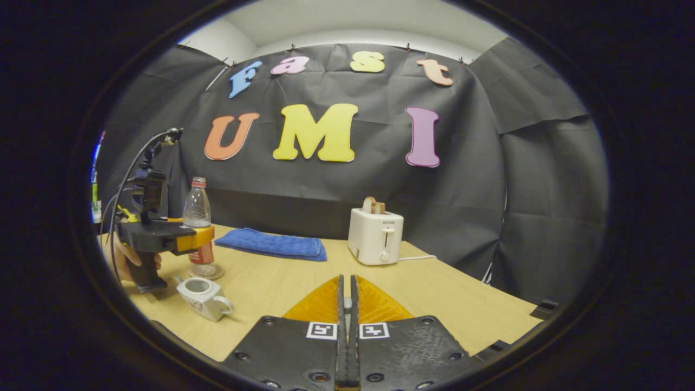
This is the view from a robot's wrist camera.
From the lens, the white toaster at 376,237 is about 447 mm away.
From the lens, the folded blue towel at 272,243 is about 516 mm away.
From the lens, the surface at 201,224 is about 236 mm away.
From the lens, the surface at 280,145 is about 681 mm away.
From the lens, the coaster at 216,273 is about 270 mm away.
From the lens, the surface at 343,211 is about 678 mm away.
